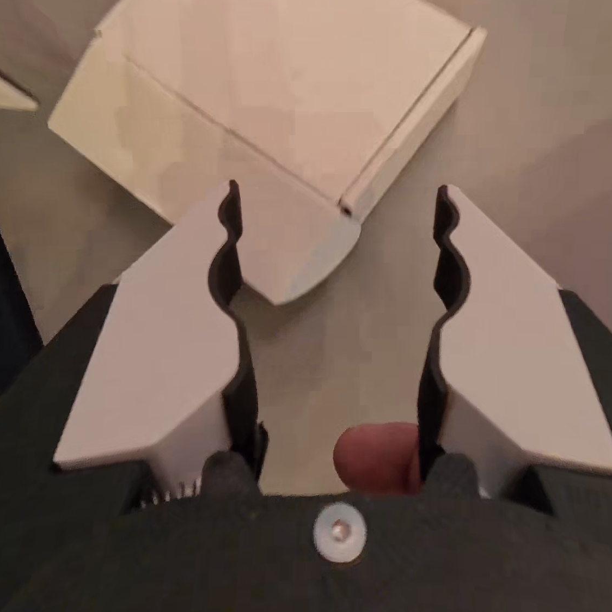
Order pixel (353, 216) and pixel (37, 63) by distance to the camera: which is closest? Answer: pixel (353, 216)
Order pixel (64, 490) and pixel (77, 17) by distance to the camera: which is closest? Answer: pixel (64, 490)
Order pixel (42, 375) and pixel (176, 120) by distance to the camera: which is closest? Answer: pixel (42, 375)
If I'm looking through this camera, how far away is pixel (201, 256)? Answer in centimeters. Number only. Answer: 10.0
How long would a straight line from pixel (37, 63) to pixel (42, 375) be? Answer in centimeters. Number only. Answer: 28.1
